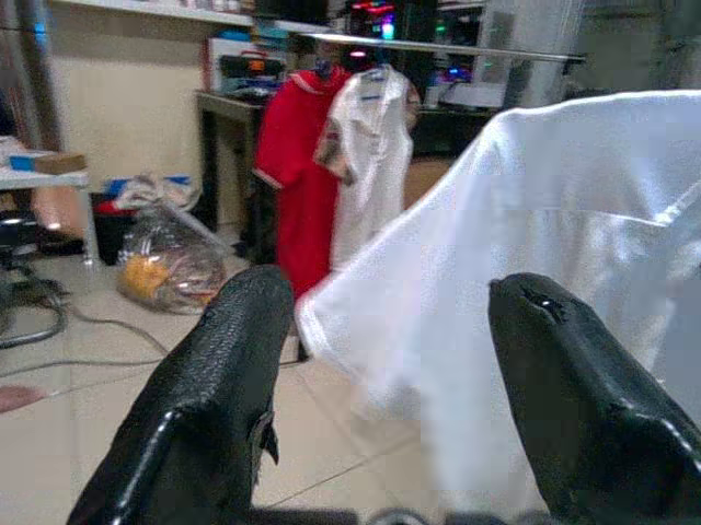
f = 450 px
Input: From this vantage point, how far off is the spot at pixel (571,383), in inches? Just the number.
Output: 2.6
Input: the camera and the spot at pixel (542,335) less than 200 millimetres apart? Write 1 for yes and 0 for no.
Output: 1
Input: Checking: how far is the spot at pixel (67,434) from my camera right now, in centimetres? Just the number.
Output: 98.1
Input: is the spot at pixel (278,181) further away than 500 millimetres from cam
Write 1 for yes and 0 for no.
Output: 1
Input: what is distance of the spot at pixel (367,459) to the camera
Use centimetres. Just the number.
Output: 99.6
